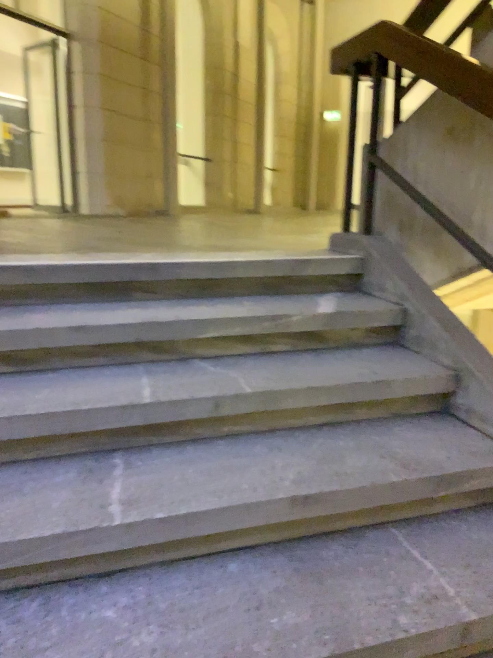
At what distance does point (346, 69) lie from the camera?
2432 mm

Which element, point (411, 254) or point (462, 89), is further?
point (411, 254)

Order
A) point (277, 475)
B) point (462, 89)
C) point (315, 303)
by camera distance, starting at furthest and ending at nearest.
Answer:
point (315, 303), point (462, 89), point (277, 475)

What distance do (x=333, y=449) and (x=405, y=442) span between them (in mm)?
228

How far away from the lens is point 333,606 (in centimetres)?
118

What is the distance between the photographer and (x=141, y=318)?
1.80 meters

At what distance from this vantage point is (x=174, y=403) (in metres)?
1.56

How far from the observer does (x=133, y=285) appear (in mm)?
2129

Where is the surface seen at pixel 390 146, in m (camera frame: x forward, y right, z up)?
(2.37, 0.62, 0.75)

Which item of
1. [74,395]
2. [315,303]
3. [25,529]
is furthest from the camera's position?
[315,303]

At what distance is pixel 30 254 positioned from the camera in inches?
83.9

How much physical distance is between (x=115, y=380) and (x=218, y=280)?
2.25ft

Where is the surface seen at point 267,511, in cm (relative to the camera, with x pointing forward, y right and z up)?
(134, 5, -46)

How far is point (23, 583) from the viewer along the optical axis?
1.22m

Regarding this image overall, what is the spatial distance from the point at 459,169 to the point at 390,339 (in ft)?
2.24

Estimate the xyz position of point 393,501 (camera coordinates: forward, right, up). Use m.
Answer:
(1.47, 0.39, -0.48)

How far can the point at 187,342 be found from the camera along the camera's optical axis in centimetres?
189

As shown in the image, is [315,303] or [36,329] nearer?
[36,329]

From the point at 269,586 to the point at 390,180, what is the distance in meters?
1.61

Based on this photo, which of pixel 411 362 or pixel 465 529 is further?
pixel 411 362

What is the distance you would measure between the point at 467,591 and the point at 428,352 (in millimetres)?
862

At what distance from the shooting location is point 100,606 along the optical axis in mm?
1175

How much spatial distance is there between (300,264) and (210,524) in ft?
4.11
